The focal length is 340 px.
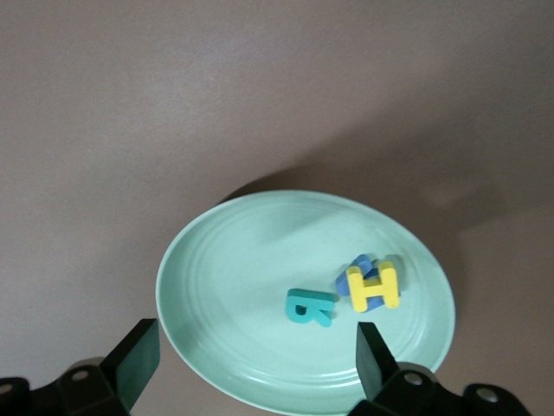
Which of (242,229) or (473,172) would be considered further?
(242,229)

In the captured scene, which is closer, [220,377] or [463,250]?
[463,250]

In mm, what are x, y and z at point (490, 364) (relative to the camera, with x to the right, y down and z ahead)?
(158, 115, 250)

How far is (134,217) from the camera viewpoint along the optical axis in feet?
0.79

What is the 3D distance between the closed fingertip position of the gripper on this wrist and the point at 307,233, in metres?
0.08

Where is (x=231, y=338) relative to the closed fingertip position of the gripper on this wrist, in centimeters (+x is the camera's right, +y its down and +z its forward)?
(-2.9, 4.1, 10.8)

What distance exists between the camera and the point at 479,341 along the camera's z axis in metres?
0.24

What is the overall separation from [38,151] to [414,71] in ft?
0.80

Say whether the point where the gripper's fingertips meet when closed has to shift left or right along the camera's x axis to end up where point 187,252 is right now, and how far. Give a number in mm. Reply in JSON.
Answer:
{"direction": "left", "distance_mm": 53}

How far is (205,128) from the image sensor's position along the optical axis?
0.20 metres

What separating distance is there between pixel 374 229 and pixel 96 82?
19.1 cm

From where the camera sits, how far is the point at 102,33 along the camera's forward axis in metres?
0.19

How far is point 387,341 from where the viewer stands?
0.811ft

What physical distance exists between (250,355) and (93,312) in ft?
0.47

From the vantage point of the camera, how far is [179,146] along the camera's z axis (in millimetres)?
211

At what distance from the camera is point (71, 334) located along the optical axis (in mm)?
312

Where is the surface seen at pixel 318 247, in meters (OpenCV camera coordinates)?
(0.025, 0.024, 0.222)

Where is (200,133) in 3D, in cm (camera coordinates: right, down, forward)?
(-4.8, -4.7, 20.5)

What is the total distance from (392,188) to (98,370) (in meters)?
0.17

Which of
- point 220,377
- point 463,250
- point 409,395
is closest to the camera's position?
point 409,395

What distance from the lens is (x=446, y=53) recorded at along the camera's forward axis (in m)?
0.17

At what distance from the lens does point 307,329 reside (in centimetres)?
25.8

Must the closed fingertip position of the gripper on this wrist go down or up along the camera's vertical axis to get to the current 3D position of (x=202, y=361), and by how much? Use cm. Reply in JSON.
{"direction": "down", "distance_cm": 5.7}

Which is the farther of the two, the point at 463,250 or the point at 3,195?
the point at 3,195

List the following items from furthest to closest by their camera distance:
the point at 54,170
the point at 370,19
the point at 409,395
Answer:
the point at 54,170 > the point at 370,19 > the point at 409,395

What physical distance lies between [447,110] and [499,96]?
2.5cm

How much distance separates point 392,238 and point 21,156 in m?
0.26
